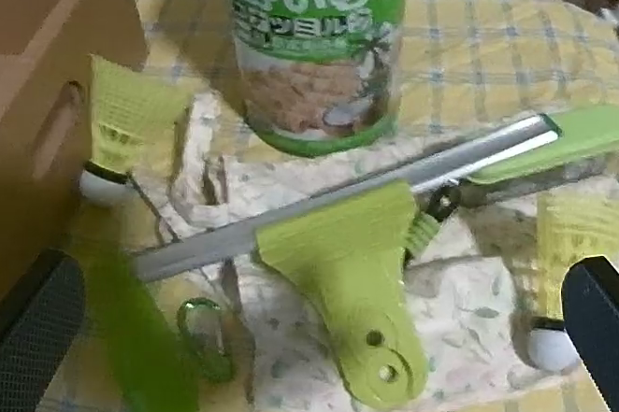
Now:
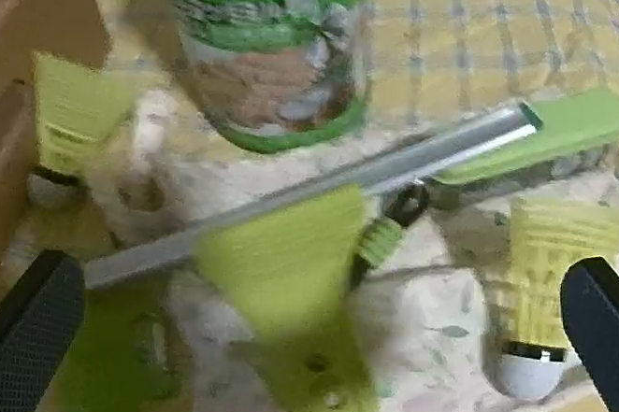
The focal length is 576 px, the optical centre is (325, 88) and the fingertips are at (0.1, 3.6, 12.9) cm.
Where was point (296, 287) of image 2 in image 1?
[355, 272]
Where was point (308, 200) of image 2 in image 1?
[361, 195]
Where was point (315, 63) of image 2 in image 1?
[363, 75]
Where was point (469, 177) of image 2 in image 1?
[496, 177]
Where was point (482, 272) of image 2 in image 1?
[510, 260]
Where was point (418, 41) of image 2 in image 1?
[438, 58]
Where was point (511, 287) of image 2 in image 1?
[535, 272]
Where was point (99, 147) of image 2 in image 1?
[150, 147]
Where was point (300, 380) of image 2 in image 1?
[356, 356]
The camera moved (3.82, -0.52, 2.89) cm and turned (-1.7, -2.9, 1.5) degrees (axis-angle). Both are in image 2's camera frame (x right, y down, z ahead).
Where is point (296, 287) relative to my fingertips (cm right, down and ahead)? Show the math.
In image 1: (355, 272)
Lens distortion: small
Without the rotation = (355, 272) rotated by (1.7, 2.9, -1.5) degrees = (389, 253)
Shift in x = 389 - 296 = 93 px
Pixels from centre = 389 - 325 = 64 px
Depth = (focal length * move right - pixels from centre * move ahead) / shift = (576 * 3.82 - 64 * 2.89) / 93 = (2200.32 - 184.96) / 93 = 2015.36 / 93 = 21.7 cm
Right of the camera ≈ -1.2 cm
Down from the camera ≈ 7.9 cm
From the fingertips = (right, down, depth) - fingertips = (-1.2, 7.9, 21.7) - (0.1, 3.6, 12.9) = (-1.3, 4.3, 8.8) cm
Is that point where the fingertips would close? no
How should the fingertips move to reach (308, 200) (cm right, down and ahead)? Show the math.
In image 1: (361, 195)
Lens distortion: small
Without the rotation = (361, 195) rotated by (1.7, 2.9, -1.5) degrees = (393, 176)
Shift in x = 393 - 308 = 85 px
Pixels from centre = 393 - 325 = 68 px
Depth = (focal length * move right - pixels from centre * move ahead) / shift = (576 * 3.82 - 68 * 2.89) / 85 = (2200.32 - 196.52) / 85 = 2003.8 / 85 = 23.6 cm
Right of the camera = (x - centre x) * depth / focal length = (308 - 325) * 23.6 / 576 = -0.7 cm
Down from the camera = (y - centre y) * depth / focal length = (200 - 88) * 23.6 / 576 = 4.6 cm
From the fingertips = (right, down, depth) - fingertips = (-0.7, 4.6, 23.6) - (0.1, 3.6, 12.9) = (-0.8, 1.0, 10.7) cm
Is that point where the fingertips would close? no
